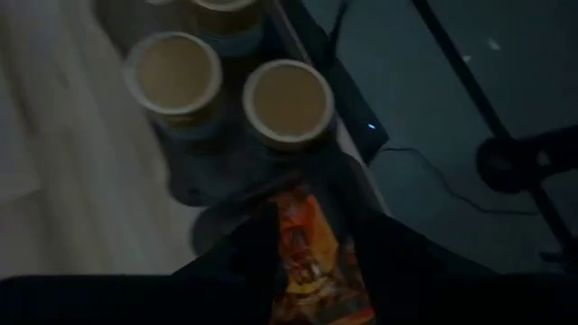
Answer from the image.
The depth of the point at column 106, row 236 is 0.27 meters.
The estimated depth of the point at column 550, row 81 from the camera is 1.39 meters.
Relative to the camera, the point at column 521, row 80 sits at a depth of 1.38 meters.
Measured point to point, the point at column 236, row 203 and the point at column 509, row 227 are 1.39 meters apart.
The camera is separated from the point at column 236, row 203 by 0.22 meters.
